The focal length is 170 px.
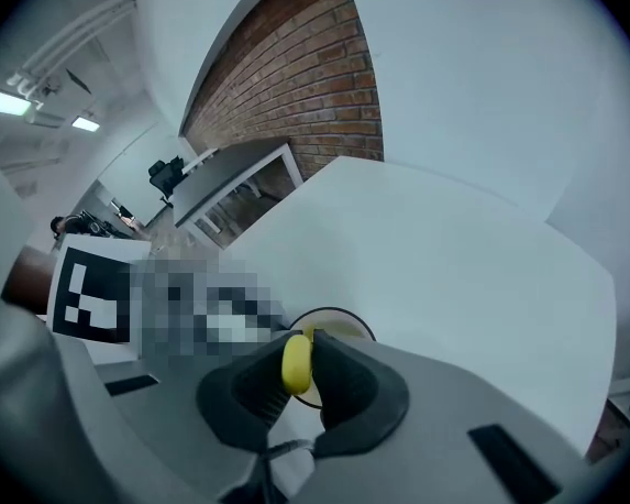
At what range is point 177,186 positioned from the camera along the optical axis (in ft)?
4.19

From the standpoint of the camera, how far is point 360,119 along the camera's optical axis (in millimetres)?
524

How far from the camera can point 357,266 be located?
26.0 cm

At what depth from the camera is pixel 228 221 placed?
6.567 feet

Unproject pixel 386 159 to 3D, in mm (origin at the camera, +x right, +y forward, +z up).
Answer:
(194, 394, 248)

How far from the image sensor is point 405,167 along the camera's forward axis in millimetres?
368

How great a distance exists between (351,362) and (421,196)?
0.35m

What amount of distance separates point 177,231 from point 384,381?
11.592ft

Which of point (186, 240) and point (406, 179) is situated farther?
point (186, 240)

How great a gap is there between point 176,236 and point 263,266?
314.1cm

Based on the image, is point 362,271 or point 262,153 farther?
point 262,153

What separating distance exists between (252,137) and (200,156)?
68.61 inches

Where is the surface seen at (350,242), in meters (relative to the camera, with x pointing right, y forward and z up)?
(0.062, 0.290, 0.016)

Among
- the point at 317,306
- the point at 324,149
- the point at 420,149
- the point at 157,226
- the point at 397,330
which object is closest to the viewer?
the point at 397,330

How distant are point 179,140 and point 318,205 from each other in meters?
5.12

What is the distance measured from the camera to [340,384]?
73mm

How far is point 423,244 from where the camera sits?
24.4 centimetres

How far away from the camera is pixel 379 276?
0.785 ft

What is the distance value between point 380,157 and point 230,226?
1.87 metres

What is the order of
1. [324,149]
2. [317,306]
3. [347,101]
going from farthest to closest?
[324,149]
[347,101]
[317,306]

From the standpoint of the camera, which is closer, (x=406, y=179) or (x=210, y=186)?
(x=406, y=179)

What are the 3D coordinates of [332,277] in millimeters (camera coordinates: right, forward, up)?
(28, 261, -41)

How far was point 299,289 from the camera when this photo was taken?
0.27m
